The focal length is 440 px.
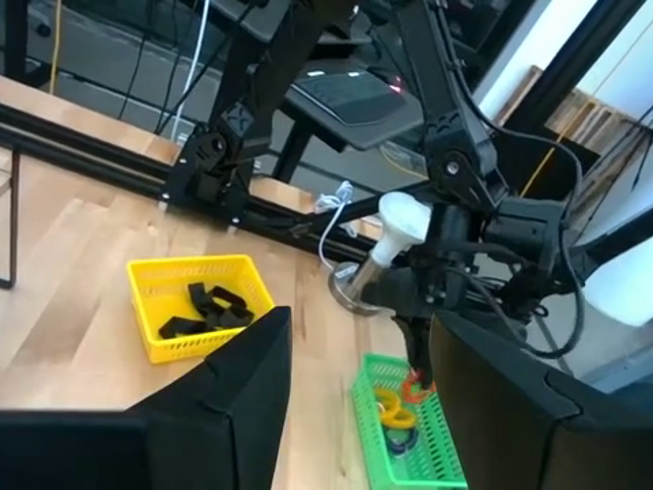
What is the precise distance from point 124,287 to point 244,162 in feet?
0.822

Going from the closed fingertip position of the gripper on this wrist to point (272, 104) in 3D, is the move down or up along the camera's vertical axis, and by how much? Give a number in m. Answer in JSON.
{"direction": "up", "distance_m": 0.201}

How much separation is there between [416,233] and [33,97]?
636 mm

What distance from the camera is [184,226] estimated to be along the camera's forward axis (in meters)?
0.636

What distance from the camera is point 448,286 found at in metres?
0.430

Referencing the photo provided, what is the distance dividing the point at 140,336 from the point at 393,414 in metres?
0.304

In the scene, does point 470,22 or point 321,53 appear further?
point 470,22

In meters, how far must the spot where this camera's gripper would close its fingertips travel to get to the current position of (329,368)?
0.467

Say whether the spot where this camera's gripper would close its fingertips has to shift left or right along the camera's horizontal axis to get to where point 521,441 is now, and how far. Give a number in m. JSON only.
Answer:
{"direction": "right", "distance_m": 0.022}

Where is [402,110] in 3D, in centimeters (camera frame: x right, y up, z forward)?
(20.2, 36.0, 118.9)

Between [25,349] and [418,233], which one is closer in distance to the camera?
[25,349]

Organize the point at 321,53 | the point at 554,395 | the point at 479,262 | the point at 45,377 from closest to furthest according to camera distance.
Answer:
the point at 554,395, the point at 45,377, the point at 479,262, the point at 321,53

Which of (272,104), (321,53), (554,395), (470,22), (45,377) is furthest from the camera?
(470,22)

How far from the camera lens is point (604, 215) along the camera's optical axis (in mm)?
2847

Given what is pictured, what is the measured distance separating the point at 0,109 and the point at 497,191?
671 millimetres

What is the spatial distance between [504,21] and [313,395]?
9.028 ft

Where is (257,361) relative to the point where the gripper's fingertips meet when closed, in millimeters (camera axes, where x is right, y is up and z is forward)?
(-19, 0, -35)

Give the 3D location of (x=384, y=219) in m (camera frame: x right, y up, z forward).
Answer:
(0.075, 0.033, 0.576)

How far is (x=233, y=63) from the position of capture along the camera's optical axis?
96.3 cm

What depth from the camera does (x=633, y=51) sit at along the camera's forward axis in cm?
236.6

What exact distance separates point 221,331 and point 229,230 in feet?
0.783

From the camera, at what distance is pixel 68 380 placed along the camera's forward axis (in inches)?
16.07

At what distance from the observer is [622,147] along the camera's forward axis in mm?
2725

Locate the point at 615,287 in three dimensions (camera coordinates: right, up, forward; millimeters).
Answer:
(1725, -256, 2645)

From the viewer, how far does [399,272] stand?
0.457 meters

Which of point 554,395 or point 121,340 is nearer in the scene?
point 554,395

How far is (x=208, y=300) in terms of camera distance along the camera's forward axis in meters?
0.517
